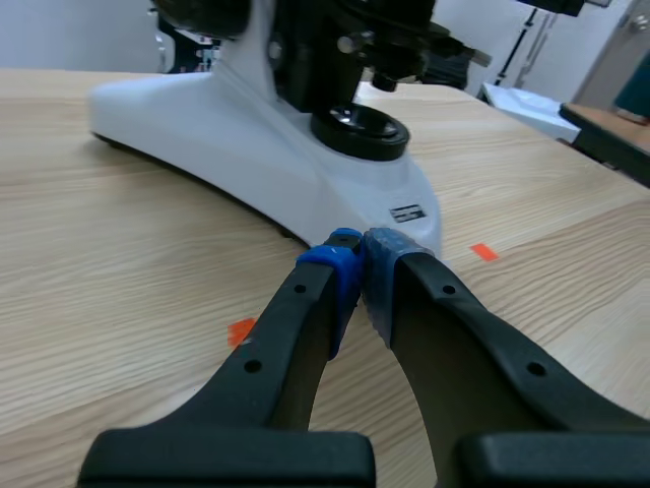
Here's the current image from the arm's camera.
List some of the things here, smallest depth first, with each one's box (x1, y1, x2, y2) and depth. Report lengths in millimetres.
1. orange tape piece: [228, 318, 256, 349]; 208 mm
2. white microscope: [89, 0, 474, 256]; 262 mm
3. orange tape piece: [470, 243, 499, 261]; 330 mm

